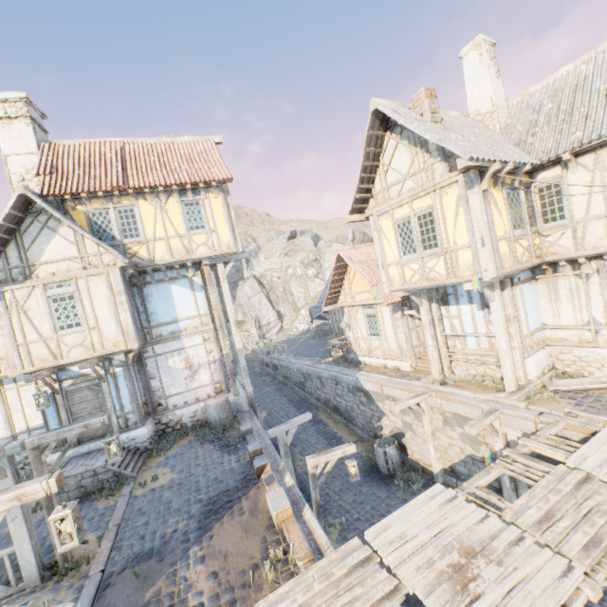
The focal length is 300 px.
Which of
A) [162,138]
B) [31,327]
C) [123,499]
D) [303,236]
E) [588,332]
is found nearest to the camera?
[123,499]

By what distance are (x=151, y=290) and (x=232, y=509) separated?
8870 mm

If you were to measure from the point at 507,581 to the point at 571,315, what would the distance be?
9110mm

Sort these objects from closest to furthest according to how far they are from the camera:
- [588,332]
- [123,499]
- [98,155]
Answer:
[123,499] < [588,332] < [98,155]

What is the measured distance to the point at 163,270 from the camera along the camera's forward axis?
40.6 ft

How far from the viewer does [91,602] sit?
554 centimetres

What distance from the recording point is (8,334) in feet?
33.7

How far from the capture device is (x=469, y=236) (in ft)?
28.2

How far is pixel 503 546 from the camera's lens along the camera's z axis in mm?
4707

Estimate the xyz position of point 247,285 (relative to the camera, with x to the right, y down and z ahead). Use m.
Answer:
(-9.51, -3.12, 51.12)

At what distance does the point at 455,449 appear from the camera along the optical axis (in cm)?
1061

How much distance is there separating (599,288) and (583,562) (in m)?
8.33

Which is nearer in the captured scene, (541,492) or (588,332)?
(541,492)

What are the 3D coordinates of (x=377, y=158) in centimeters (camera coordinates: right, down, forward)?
(261, -506, 1062)

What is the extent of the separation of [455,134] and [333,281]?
8.63 meters

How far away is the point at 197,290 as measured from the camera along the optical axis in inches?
518

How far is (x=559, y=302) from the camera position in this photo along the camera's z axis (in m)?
10.3

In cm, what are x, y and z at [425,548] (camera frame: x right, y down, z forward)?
(200, 402, 498)

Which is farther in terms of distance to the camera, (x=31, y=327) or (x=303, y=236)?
(x=303, y=236)

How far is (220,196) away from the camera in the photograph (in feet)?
42.7

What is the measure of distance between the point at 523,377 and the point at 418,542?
720 centimetres

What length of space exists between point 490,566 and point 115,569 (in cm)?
707

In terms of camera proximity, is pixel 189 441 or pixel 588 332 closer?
pixel 588 332
